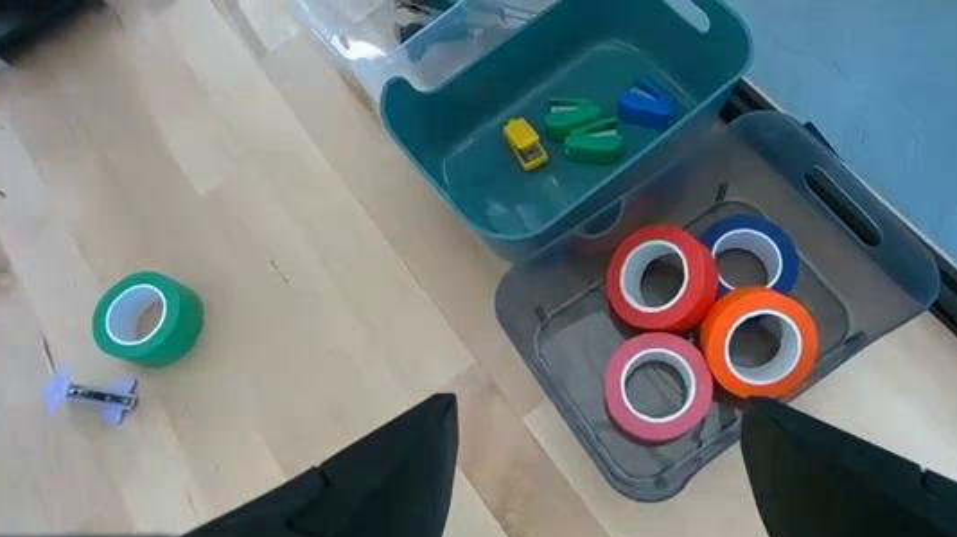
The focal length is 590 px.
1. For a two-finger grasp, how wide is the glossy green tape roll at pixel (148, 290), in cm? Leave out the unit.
6.7
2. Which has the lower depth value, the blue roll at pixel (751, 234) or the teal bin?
blue roll
